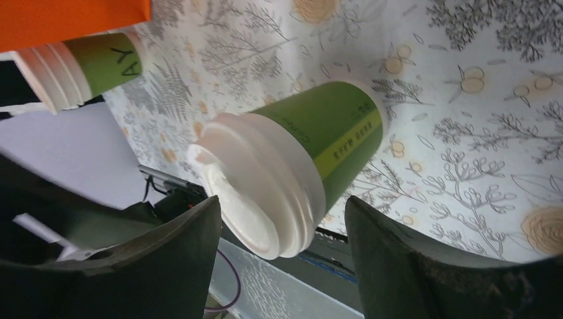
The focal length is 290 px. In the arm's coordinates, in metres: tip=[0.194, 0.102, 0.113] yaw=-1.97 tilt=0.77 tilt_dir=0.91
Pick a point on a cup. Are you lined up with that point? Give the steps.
Cup: pixel (278, 157)
Where the gripper would land if lowered straight down: (282, 198)
Error right in the picture ≈ -0.001 m
Error up in the picture ≈ 0.027 m
Picture right, in the arm's axes = (cos(yaw), sin(yaw)) = (cos(-1.97), sin(-1.97)) = (-0.389, -0.921)
Picture up, in the arm's axes = (-sin(yaw), cos(yaw)) = (0.921, -0.389)
Move = error right × picture right + error up × picture up = -0.001 × (-0.389, -0.921) + 0.027 × (0.921, -0.389) = (0.025, -0.010) m
Goal = tip + move = (0.194, 0.102) + (0.025, -0.010) = (0.219, 0.092) m
Distance to move = √(0.025² + (-0.010)²) = 0.027 m
Lined up (within 0.02 m)? 0.027 ≥ 0.02, so no
